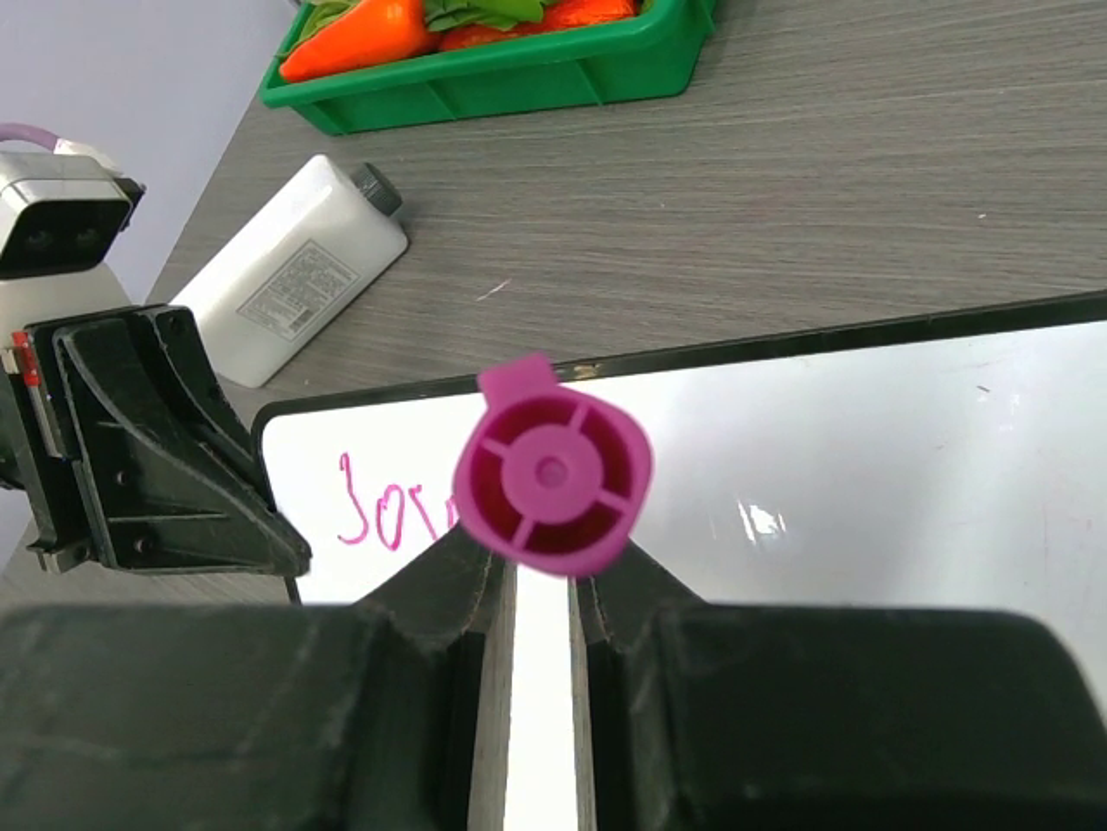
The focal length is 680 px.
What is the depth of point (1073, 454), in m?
0.13
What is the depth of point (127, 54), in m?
0.64
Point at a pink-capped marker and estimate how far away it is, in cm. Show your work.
Location: (550, 476)
Edges: (465, 445), (646, 488)
Apparent span = sqrt((646 - 465)^2 + (488 - 445)^2) = 186 px
Actual span: about 1.8 cm
Distance = focal length * actual span / apparent span = 680 * 1.8 / 186 = 6.6 cm
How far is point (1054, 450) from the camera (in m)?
0.13
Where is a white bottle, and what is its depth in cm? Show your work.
Location: (324, 238)
Edges: (250, 221), (337, 313)
Apparent span = sqrt((337 - 250)^2 + (313 - 221)^2) = 127 px
Actual span: about 8.0 cm
Distance = focal length * actual span / apparent span = 680 * 8.0 / 127 = 42.8 cm
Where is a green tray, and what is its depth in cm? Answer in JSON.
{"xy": [644, 56], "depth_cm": 36.8}
